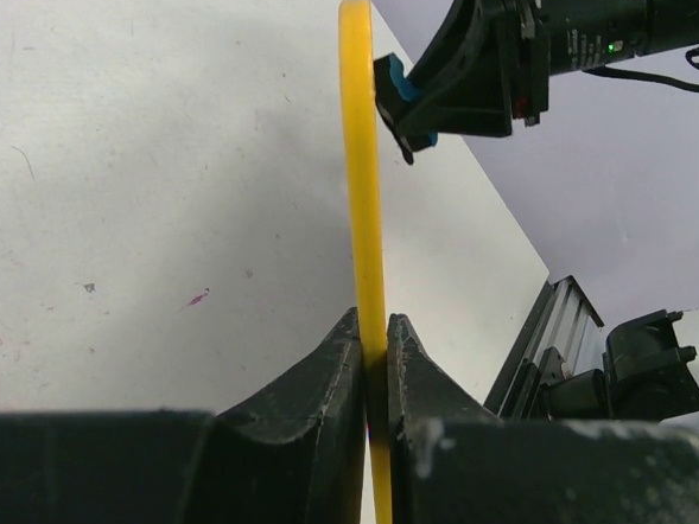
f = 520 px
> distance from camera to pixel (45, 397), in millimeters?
approximately 218 millimeters
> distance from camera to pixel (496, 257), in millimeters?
approximately 601 millimeters
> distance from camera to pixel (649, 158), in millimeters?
approximately 633 millimeters
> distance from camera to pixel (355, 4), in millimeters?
approximately 90 millimeters
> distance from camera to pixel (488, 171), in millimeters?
approximately 745 millimeters
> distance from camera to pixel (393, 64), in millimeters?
approximately 337 millimeters
